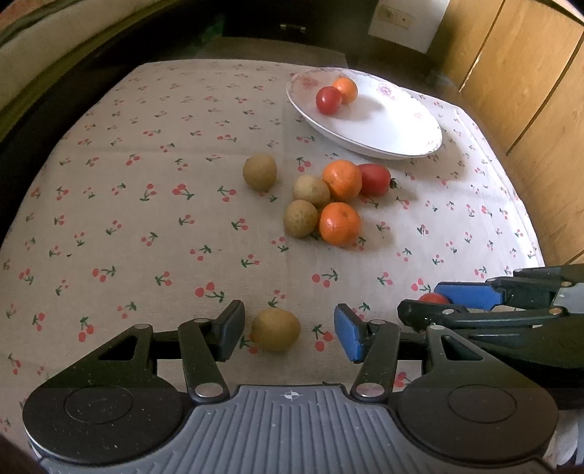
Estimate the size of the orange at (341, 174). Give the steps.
Real size ≈ 3.4 cm
Opposite edges: (334, 161), (354, 198)
Size in the image = sqrt((354 - 334)^2 + (198 - 161)^2) = 42 px
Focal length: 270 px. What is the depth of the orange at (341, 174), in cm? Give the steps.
Depth = focal length * real size / size in the image = 270 * 3.4 / 42 = 21.9 cm
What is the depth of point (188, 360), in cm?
7.3
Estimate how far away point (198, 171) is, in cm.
22.3
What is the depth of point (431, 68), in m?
1.06
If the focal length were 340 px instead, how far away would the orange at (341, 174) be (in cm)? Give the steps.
Depth = focal length * real size / size in the image = 340 * 3.4 / 42 = 27.5 cm
